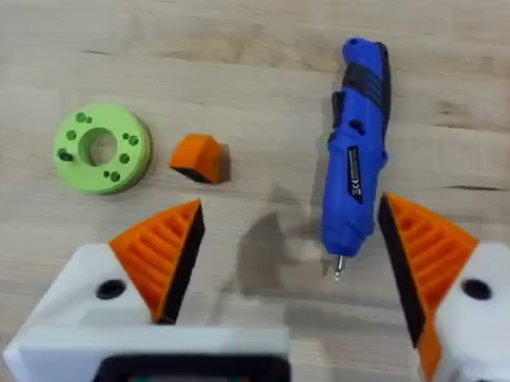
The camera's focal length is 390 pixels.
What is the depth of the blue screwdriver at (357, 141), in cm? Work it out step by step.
Actual size ≈ 20.3 cm
Opposite edges: (347, 257), (367, 40)
Size in the image = √((367 - 347)² + (257 - 40)²) = 218 px
Depth = focal length × actual size / size in the image = 390 × 20.3 / 218 = 36.3 cm
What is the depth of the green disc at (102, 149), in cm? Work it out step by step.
Actual size ≈ 9.2 cm
Opposite edges: (53, 149), (150, 149)
Size in the image = 150 - 53 = 97 px
Depth = focal length × actual size / size in the image = 390 × 9.2 / 97 = 37.0 cm
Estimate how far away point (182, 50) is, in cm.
40.6
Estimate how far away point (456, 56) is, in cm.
40.0
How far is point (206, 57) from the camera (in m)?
0.40
